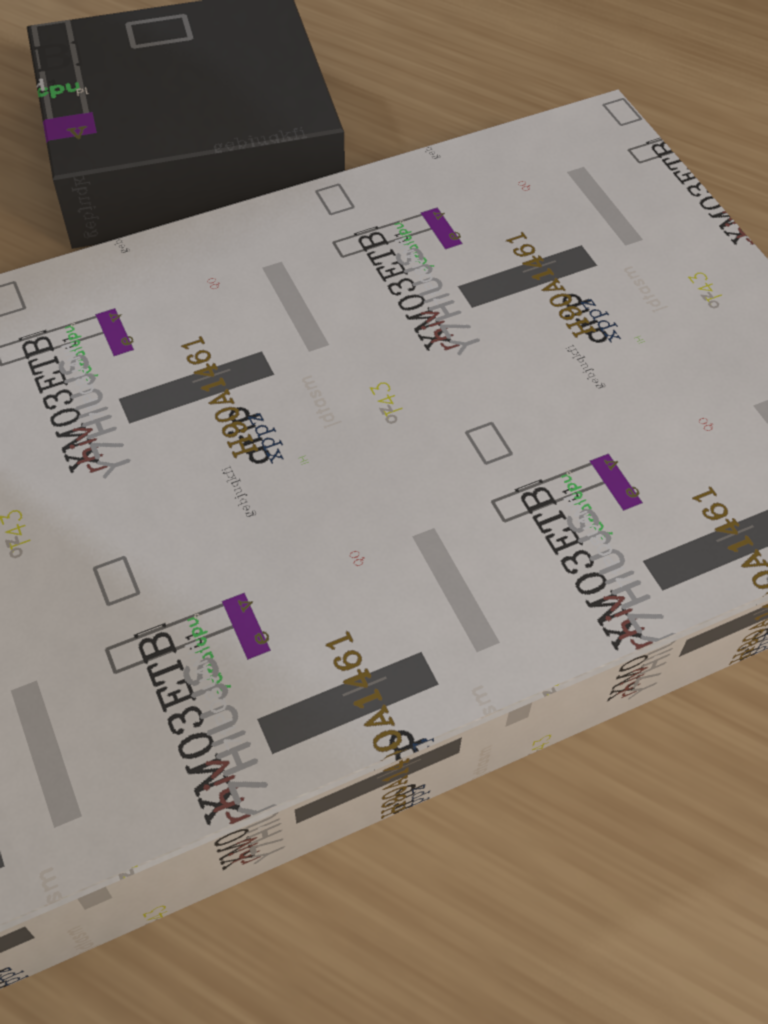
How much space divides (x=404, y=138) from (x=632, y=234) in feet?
0.336

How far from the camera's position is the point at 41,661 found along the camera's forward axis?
0.250 metres

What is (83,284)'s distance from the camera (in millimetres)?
309

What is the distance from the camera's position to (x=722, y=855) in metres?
0.261

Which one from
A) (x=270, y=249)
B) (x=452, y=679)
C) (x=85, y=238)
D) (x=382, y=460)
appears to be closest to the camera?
(x=452, y=679)

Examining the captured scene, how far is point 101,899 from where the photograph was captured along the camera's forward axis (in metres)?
0.229

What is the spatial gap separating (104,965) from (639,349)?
187 mm

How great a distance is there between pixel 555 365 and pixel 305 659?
0.326 ft

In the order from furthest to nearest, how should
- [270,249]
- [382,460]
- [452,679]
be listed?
[270,249], [382,460], [452,679]

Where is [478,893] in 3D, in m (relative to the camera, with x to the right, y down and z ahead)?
(0.020, 0.081, 0.256)

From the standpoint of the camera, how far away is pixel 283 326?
30.2cm

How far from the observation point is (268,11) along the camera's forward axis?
381 millimetres

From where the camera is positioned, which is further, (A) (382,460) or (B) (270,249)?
(B) (270,249)

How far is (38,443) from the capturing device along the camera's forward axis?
0.281m

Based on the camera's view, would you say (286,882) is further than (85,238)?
No

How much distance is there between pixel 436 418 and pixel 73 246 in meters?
0.140

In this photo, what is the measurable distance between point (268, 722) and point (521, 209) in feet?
0.529

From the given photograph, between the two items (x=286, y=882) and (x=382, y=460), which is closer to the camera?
(x=286, y=882)

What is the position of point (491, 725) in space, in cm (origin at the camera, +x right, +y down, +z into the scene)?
(2.2, 4.4, 24.7)

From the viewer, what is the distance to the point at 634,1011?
0.243 m

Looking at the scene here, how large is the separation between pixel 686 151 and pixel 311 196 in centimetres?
13.5

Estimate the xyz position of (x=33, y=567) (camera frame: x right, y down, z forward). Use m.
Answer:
(-0.076, 0.012, 0.262)

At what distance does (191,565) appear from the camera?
0.263 m
